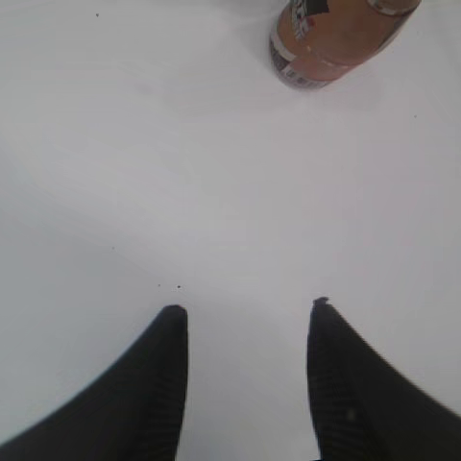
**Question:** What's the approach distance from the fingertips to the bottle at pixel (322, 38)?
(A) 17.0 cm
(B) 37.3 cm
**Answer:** A

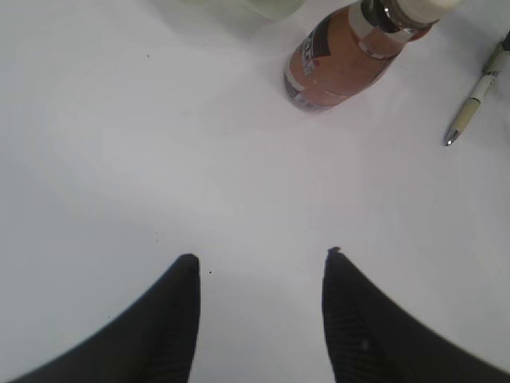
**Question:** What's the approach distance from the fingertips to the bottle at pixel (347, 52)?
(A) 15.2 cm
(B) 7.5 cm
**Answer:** A

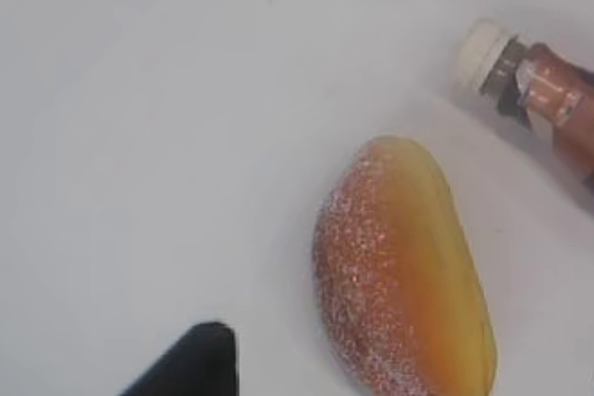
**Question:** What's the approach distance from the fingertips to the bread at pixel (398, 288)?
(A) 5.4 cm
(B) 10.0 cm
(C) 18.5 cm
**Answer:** C

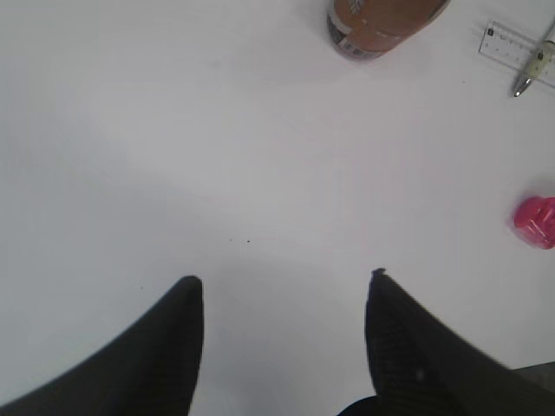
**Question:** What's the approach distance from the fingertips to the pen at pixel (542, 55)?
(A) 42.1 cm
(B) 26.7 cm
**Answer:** B

